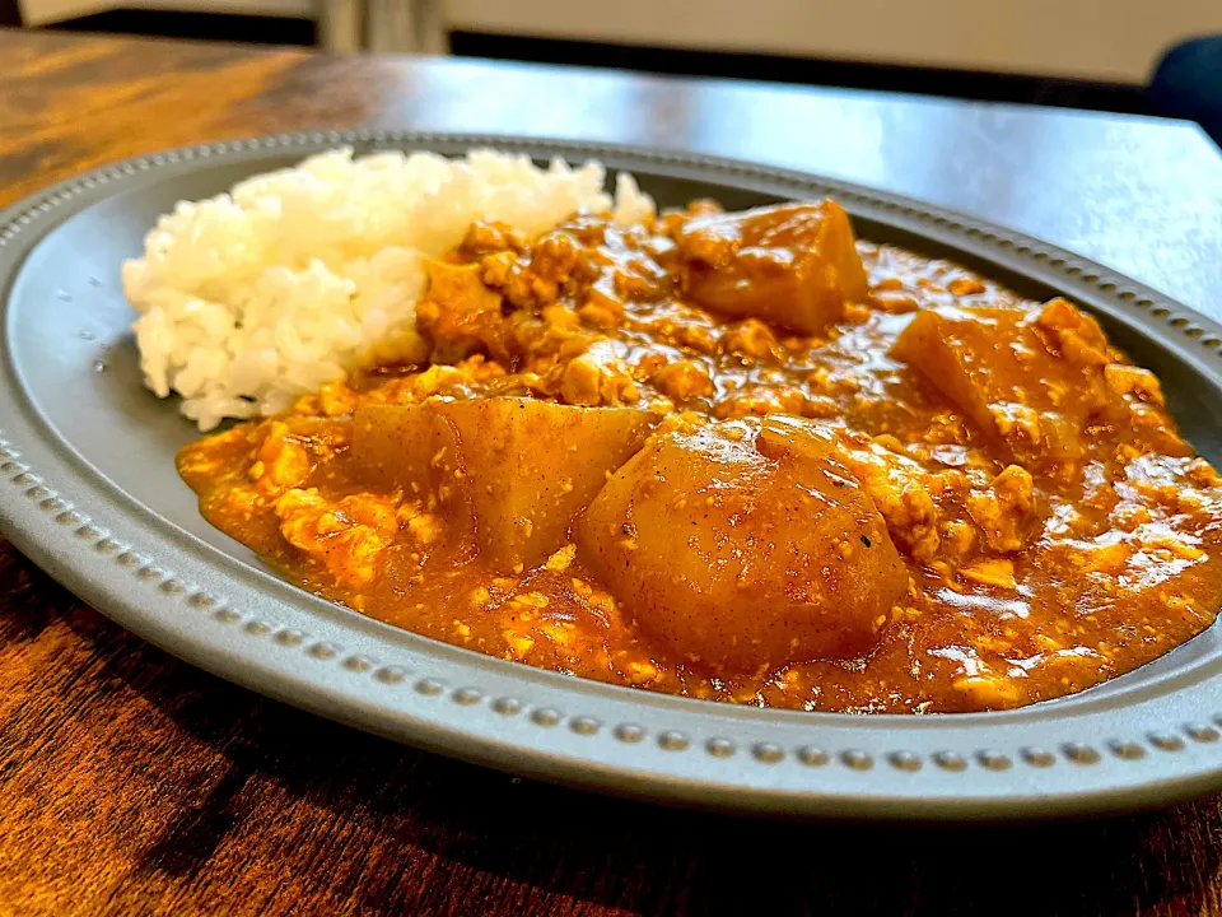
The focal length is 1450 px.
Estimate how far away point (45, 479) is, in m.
0.205
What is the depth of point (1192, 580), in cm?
21.5
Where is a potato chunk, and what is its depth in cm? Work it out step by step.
Location: (746, 547)
Endpoints: (591, 506), (906, 587)
Size in pixels = sqrt((906 - 591)^2 + (587 - 506)^2) = 325 px
Real size ≈ 4.5 cm
Depth = focal length * real size / size in pixels = 1450 * 4.5 / 325 = 20.1 cm
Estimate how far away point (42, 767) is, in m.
0.186
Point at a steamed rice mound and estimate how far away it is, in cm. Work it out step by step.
Location: (326, 269)
Endpoints: (139, 341), (601, 166)
Size in pixels = sqrt((601 - 139)^2 + (341 - 166)^2) = 494 px
Real size ≈ 9.5 cm
Depth = focal length * real size / size in pixels = 1450 * 9.5 / 494 = 27.9 cm
